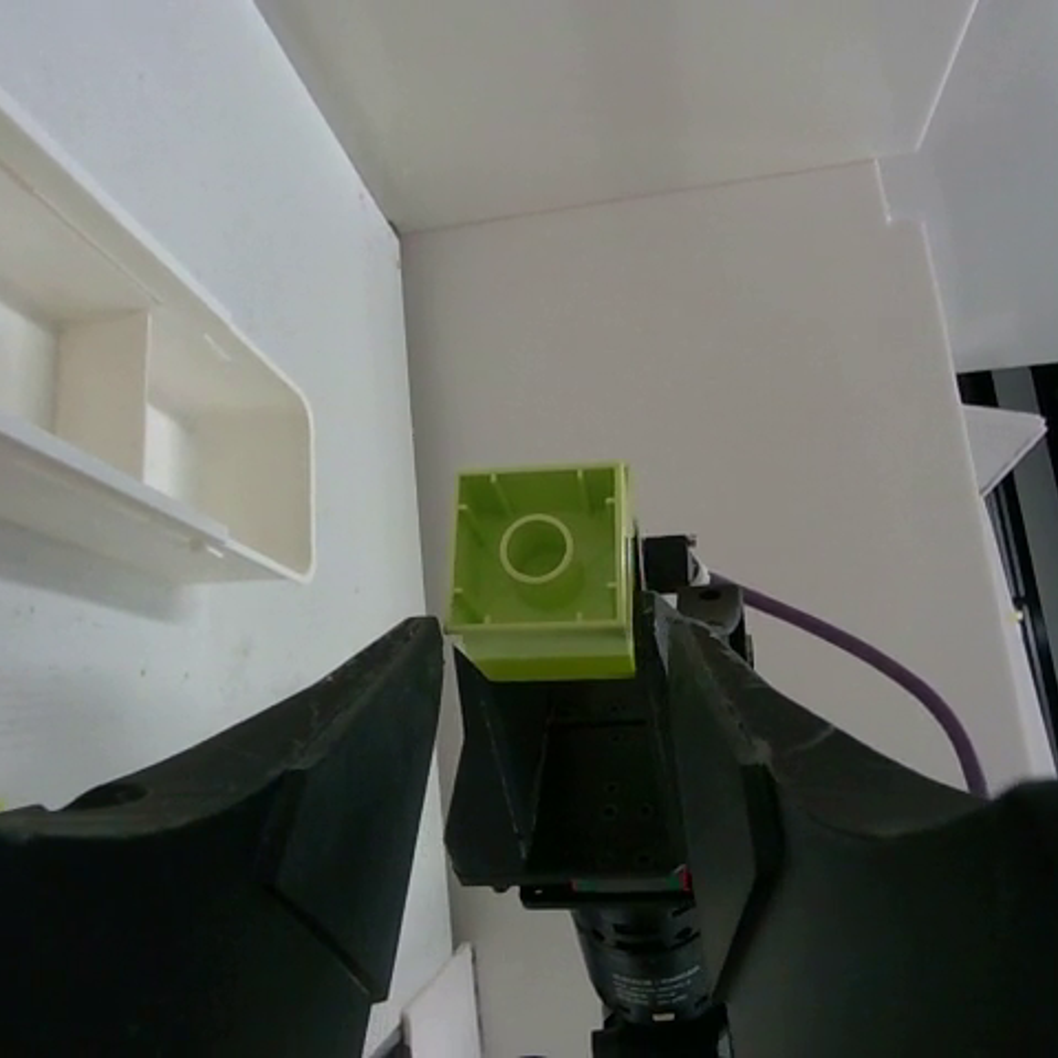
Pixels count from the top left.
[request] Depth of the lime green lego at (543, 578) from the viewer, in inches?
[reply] 6.2 in
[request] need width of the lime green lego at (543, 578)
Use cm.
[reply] 3.3 cm
